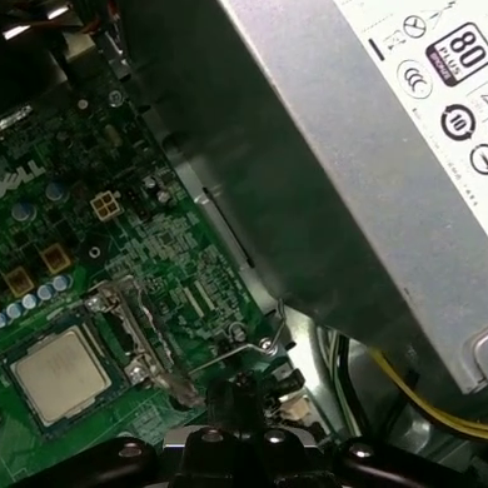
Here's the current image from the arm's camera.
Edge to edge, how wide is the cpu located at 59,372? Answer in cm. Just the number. 3.4
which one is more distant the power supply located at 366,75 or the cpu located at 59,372 cpu
